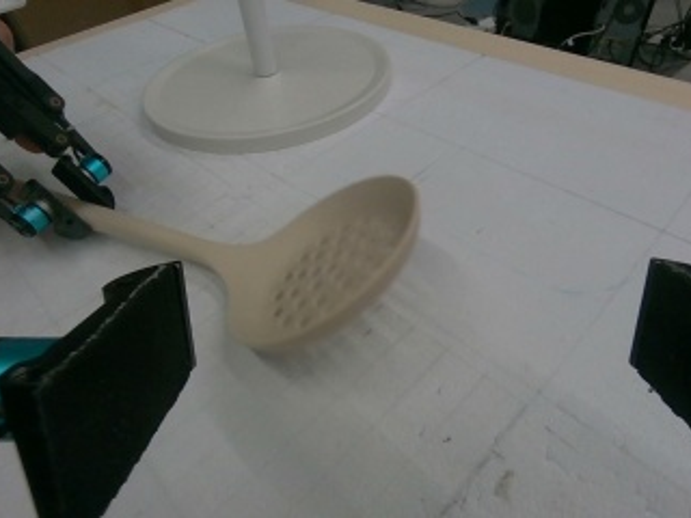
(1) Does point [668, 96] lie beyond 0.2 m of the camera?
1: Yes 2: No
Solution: 1
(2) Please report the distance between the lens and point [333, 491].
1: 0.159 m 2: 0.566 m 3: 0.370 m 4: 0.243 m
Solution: 1
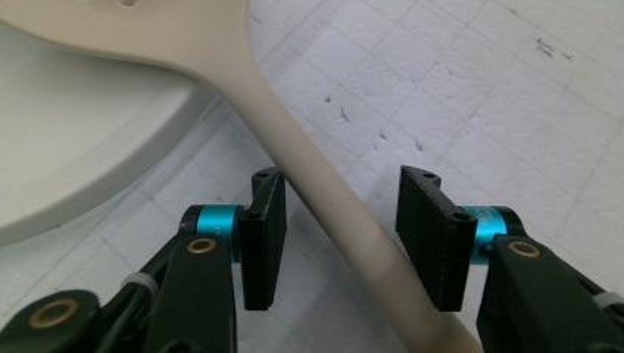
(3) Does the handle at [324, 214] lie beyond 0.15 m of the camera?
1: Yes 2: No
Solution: 2
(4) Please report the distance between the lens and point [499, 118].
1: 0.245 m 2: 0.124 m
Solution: 2
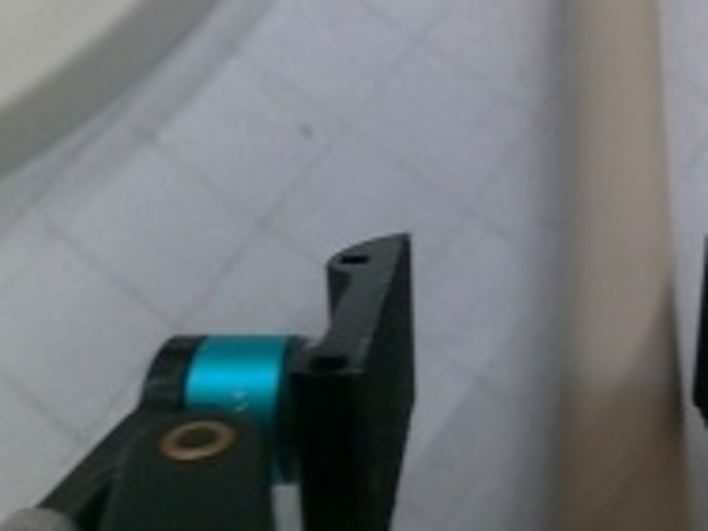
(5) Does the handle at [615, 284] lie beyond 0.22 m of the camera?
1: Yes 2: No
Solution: 2
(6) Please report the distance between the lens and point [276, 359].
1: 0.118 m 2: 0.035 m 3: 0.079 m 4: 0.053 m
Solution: 3
